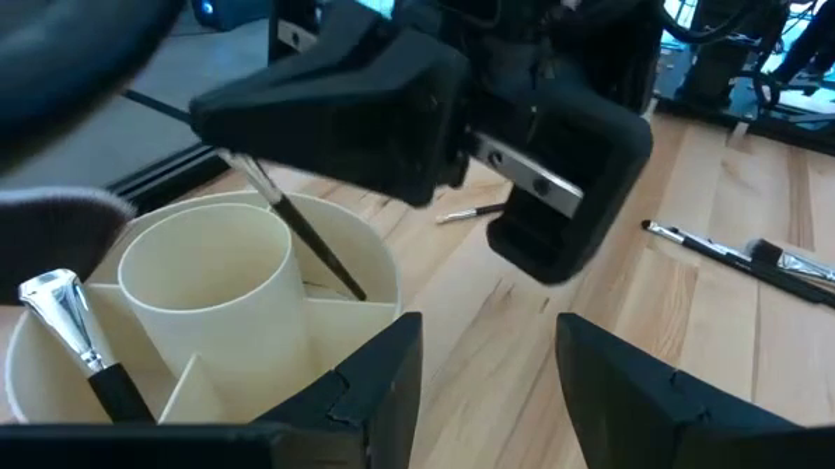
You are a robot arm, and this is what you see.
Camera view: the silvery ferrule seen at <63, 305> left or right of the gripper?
left

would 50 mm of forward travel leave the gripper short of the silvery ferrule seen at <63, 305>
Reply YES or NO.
YES

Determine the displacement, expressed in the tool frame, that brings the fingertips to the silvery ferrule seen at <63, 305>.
left 167 mm, down 26 mm, forward 67 mm

